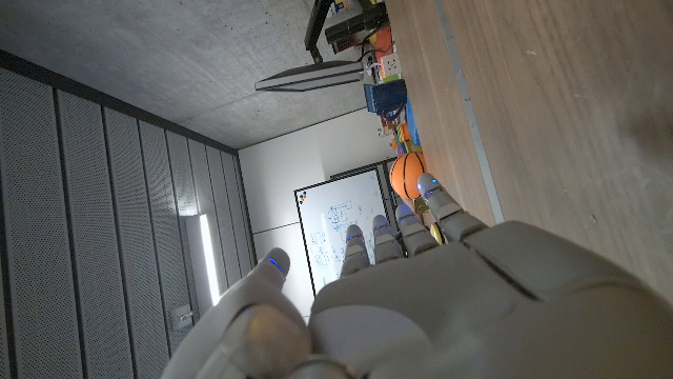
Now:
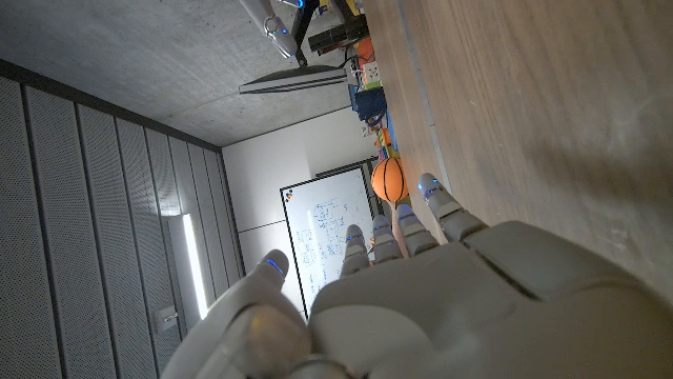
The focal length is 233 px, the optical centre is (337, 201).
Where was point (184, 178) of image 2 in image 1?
[202, 180]
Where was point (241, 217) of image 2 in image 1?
[256, 219]
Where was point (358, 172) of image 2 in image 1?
[372, 173]
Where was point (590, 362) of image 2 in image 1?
on the gripper
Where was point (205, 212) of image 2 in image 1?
[221, 213]
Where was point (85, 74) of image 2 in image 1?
[111, 78]
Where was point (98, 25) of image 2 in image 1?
[123, 30]
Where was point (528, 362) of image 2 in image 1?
on the gripper
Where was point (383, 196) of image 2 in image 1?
[402, 193]
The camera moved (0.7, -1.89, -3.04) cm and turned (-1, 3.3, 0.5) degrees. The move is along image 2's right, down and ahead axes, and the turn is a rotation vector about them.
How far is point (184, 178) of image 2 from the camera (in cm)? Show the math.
Same point in image 1: (202, 180)
Lens distortion: small
Without the rotation = (202, 180) rotated by (1, -3.3, -0.5) degrees = (183, 176)
Shift in y = 176 - 178 = -2 px, too small to triangulate
Depth by eye ≈ 194.8 cm
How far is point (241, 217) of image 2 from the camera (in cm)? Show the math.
Same point in image 1: (256, 219)
Lens distortion: small
Without the rotation = (256, 219) rotated by (1, -3.3, -0.5) degrees = (241, 216)
Shift in y = 216 - 217 = -1 px, too small to triangulate
Depth by eye ≈ 247.0 cm
